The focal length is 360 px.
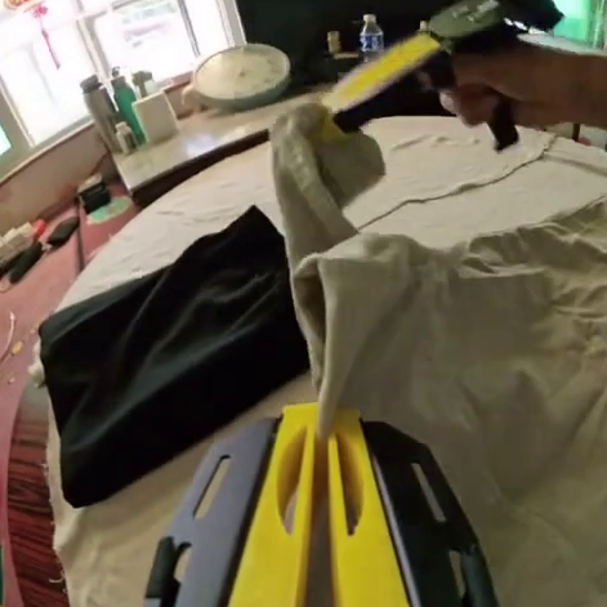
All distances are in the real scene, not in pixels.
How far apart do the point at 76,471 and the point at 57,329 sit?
0.712 ft

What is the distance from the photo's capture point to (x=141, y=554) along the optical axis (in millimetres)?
267

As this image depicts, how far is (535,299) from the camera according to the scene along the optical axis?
1.267ft

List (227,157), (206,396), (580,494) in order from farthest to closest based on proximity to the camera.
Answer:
(227,157) > (206,396) > (580,494)

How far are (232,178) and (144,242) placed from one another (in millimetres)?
264

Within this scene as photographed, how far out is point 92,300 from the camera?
47.2 cm

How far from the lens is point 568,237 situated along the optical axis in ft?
1.56

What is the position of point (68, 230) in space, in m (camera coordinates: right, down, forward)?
(-0.822, -0.308, 1.167)

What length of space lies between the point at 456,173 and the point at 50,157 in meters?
1.55

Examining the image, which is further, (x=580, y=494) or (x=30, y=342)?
(x=30, y=342)

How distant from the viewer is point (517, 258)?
43.9 cm

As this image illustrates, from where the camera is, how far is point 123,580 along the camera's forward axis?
0.25 metres

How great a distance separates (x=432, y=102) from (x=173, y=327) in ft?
4.12

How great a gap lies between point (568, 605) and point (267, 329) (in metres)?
0.37

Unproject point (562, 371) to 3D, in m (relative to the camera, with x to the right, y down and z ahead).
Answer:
(0.266, 0.054, 0.314)

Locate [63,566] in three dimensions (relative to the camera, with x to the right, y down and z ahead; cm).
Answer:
(-26.4, 25.2, 26.5)

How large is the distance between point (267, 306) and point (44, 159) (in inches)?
60.99

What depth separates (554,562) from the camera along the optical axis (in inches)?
7.36

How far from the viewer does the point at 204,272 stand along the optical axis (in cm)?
47.8

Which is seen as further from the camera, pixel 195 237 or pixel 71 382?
pixel 195 237

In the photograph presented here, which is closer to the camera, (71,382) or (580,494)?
(580,494)

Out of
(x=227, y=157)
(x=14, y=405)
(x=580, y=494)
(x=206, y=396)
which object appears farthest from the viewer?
(x=227, y=157)

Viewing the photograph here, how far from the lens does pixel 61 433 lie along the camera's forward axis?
0.36 metres
